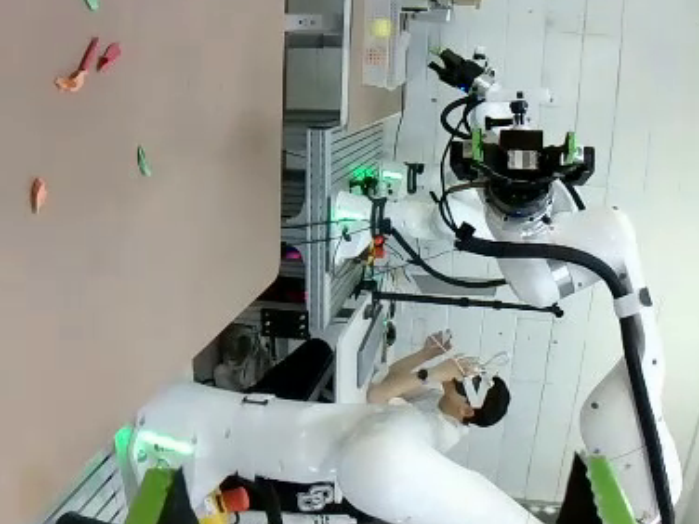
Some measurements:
Query: Which one is more in the foreground, the spot at pixel <99, 207> or the spot at pixel <666, 123>?
Result: The spot at pixel <99, 207>.
Query: So how far away from us is the spot at pixel <646, 220> in this picture?
Result: 349 centimeters.
Query: Say which is more distant from the camera: the spot at pixel <192, 119> or the spot at pixel <71, 196>.
Result: The spot at pixel <192, 119>.
Query: Check whether the distance from the camera to the spot at pixel <342, 0> is below 380 centimeters. Answer yes or no.
Result: Yes.
Query: What's the z-distance of the spot at pixel <344, 277> from the camera?
Result: 224 centimeters.
